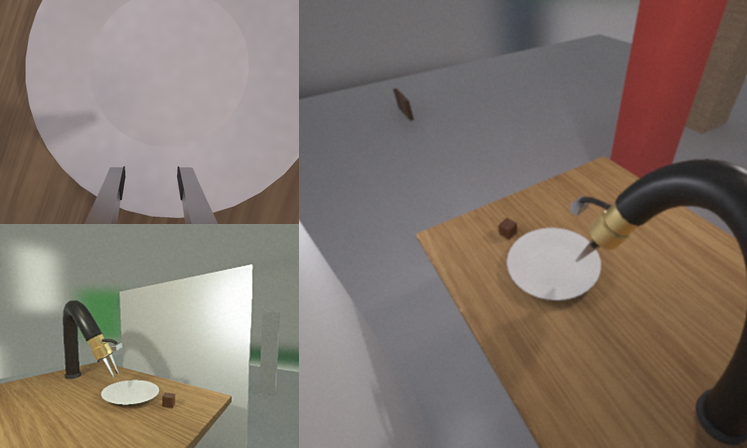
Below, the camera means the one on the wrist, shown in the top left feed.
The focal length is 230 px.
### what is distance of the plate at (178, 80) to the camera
About 19.8 cm.

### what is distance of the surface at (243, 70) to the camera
About 18.9 cm.

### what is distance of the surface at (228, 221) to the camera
About 19.3 cm.

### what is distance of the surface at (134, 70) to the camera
About 20.6 cm.

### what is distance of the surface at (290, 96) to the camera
About 17.1 cm.

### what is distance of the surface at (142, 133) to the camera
About 20.4 cm.

